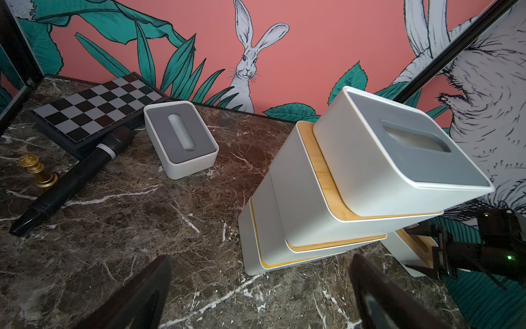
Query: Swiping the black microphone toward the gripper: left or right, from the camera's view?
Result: Right.
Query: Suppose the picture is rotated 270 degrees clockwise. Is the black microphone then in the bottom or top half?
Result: Bottom.
